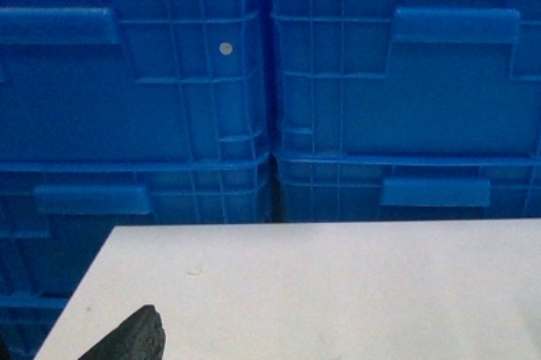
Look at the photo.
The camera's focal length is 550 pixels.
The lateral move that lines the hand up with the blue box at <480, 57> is 4.3 inches right.
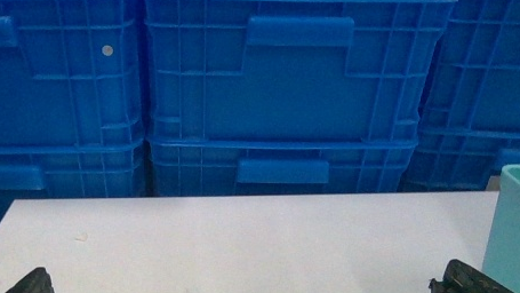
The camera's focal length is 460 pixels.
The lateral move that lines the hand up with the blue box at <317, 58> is 4.3 inches right.
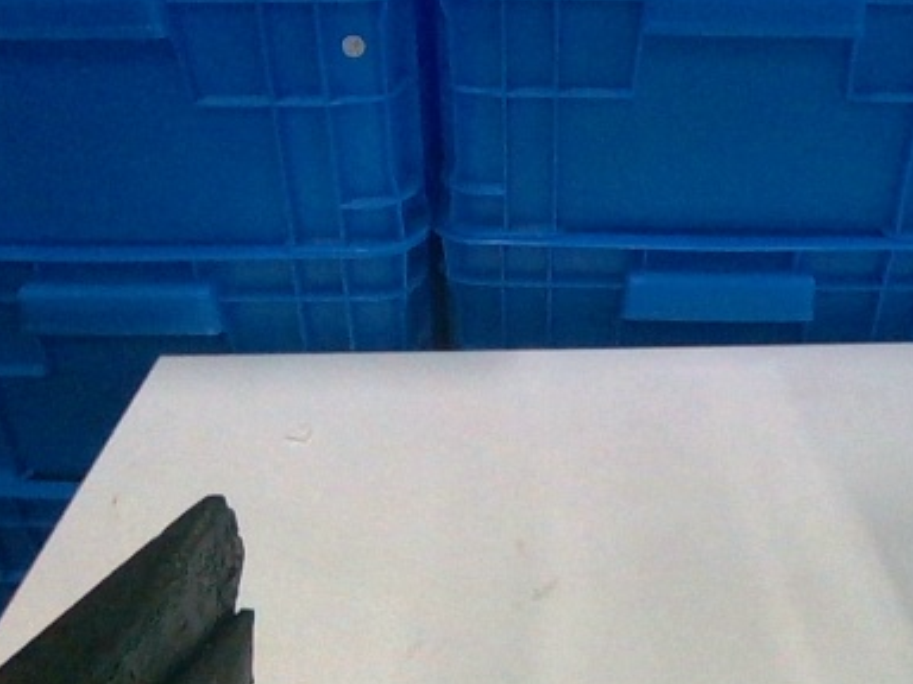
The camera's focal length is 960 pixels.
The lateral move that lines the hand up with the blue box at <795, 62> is 4.4 inches right.
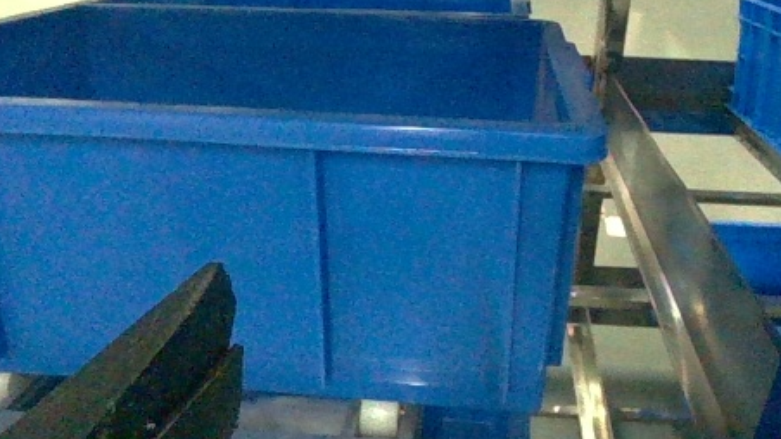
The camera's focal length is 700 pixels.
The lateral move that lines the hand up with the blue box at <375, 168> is 2.0 inches left.
